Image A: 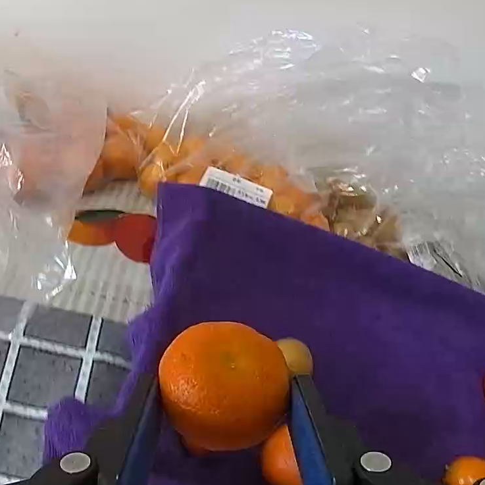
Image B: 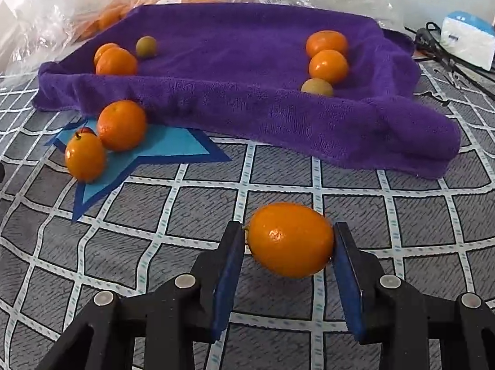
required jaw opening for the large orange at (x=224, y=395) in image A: 3.6 cm
